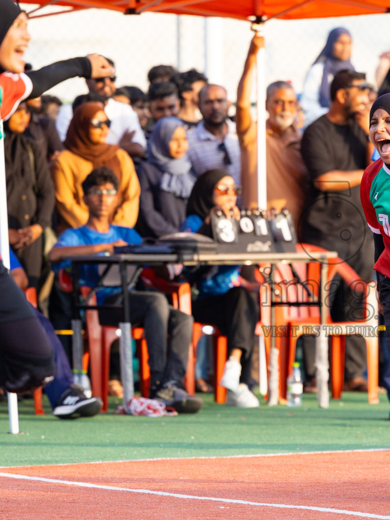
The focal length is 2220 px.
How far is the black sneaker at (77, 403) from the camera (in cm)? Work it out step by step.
Edge pixels: (53, 408), (101, 407)
Actual size parallel to the image plane ≈ 37.5 cm
Size in the image = sqrt((101 - 53)^2 + (408 - 407)^2) = 48 px
Distance = focal length * actual size / size in the image = 2220 * 37.5 / 48 = 1734.4 cm
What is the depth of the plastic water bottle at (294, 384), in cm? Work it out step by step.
Edge pixels: (294, 362), (295, 406)
Actual size parallel to the image plane ≈ 40.4 cm
Size in the image = sqrt((295 - 294)^2 + (406 - 362)^2) = 44 px
Distance = focal length * actual size / size in the image = 2220 * 40.4 / 44 = 2038.4 cm
